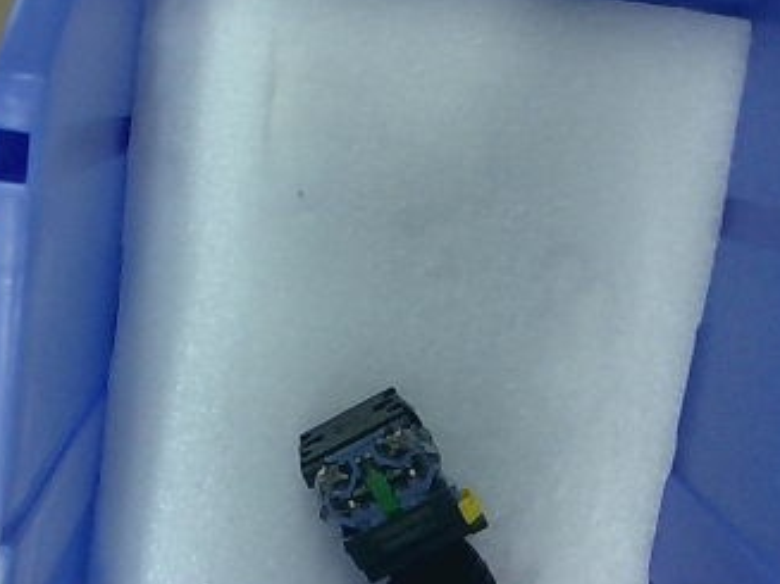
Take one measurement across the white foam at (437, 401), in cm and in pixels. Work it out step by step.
Physical span ≈ 16.6 cm
Edge pixels: (115, 360), (673, 431)
Apparent span = √((673 − 115)² + (431 − 360)²) = 562 px
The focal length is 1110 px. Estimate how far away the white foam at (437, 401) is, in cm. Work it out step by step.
Depth = focal length × physical span ÷ apparent span = 1110 × 16.6 ÷ 562 = 32.8 cm
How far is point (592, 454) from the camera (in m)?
0.328
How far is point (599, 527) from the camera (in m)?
0.330
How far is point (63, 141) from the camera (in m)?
0.238
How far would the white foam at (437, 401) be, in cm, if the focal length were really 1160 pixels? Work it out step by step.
Depth = focal length × physical span ÷ apparent span = 1160 × 16.6 ÷ 562 = 34.3 cm
